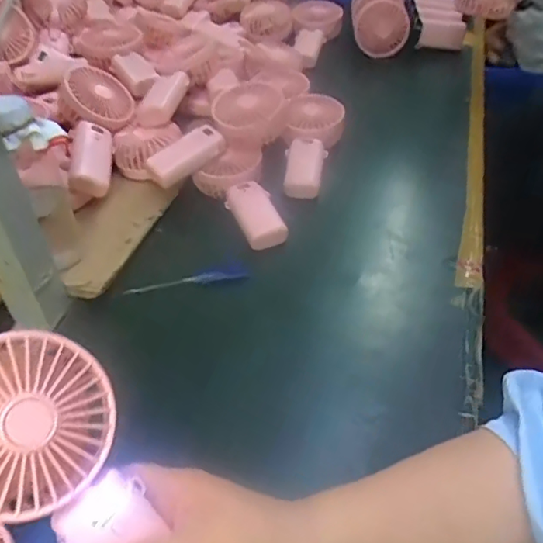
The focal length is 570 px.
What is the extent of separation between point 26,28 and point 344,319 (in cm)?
55.8

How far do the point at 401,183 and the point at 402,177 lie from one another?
0.065ft

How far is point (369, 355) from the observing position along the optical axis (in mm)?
538

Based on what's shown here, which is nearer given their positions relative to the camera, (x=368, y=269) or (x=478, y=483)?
(x=478, y=483)

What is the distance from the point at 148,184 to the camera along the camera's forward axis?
0.690 m

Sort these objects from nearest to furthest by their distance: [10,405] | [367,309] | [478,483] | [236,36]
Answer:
[10,405]
[478,483]
[367,309]
[236,36]

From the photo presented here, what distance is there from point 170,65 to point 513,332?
886mm

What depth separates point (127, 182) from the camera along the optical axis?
694 mm

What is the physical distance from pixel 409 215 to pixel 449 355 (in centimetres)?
20.6

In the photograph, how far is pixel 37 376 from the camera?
281 mm

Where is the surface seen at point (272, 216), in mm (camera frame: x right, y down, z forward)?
(1, -61, 631)

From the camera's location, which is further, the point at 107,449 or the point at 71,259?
the point at 71,259

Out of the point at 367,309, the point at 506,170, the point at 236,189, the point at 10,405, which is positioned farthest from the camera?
the point at 506,170

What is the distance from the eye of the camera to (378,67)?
94.0cm

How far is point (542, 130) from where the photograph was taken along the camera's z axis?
1.025 m

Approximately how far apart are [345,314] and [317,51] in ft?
1.814

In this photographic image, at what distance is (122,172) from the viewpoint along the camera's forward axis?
0.690 m

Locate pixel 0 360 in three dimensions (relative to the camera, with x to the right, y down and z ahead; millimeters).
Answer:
(-130, 43, 274)

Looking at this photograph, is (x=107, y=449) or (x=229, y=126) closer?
(x=107, y=449)

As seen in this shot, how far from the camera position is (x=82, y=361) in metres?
0.298

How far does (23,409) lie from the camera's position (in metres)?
0.273

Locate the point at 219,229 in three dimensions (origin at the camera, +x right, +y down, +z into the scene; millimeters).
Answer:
(-57, -46, 621)
